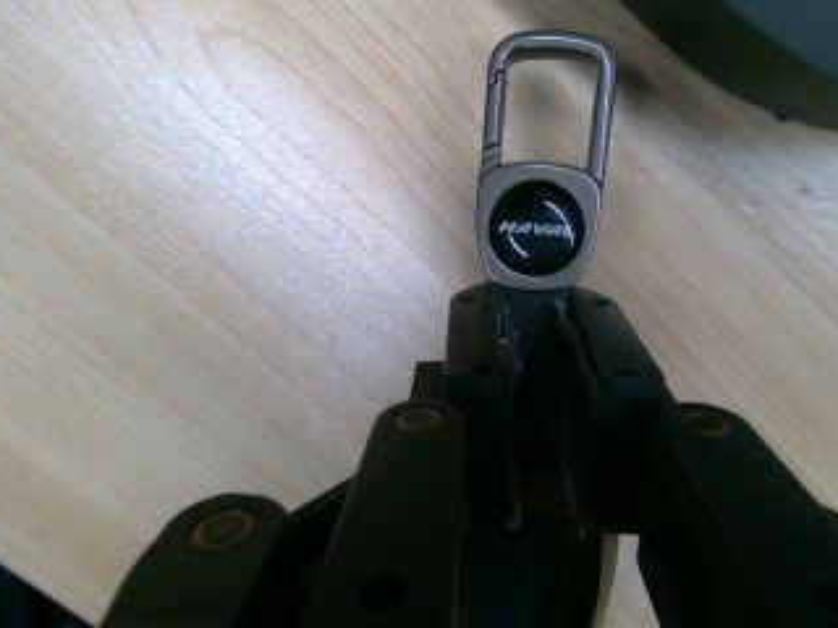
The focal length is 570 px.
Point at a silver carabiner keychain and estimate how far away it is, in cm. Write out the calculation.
Location: (538, 197)
Endpoints: (483, 155), (603, 165)
Size in pixels = √((603 - 483)² + (165 - 155)²) = 120 px
Real size ≈ 1.7 cm
Distance = focal length × real size / size in pixels = 570 × 1.7 / 120 = 8.1 cm
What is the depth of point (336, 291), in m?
0.123
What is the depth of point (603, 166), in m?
0.081
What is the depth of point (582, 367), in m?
0.081
